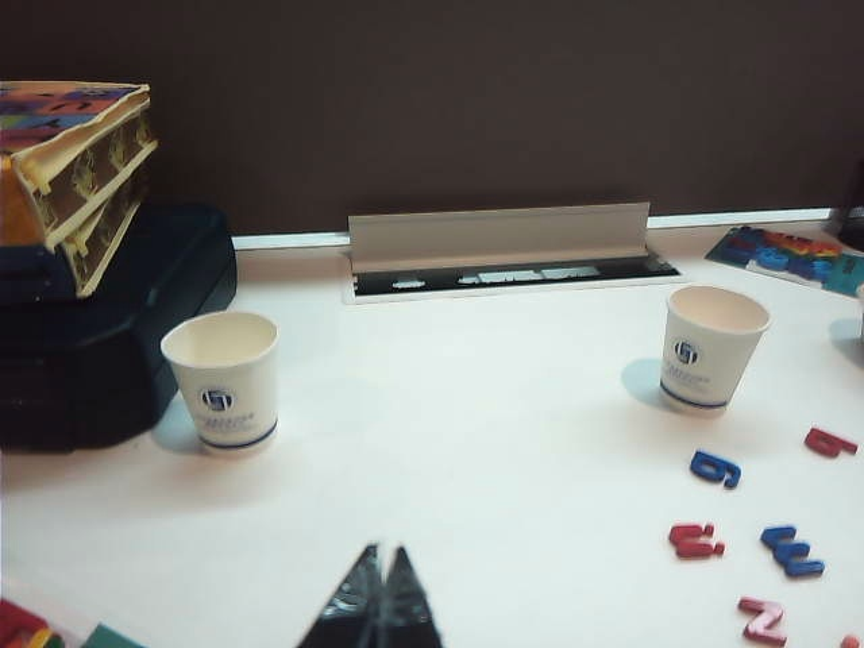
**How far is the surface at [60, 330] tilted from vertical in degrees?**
85 degrees

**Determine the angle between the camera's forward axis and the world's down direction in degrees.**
60 degrees

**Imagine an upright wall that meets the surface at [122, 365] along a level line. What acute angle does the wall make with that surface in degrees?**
2 degrees

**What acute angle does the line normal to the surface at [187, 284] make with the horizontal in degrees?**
7 degrees

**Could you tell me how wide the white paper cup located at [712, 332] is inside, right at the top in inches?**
3 inches

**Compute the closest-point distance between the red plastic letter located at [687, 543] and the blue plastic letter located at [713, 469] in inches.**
2 inches

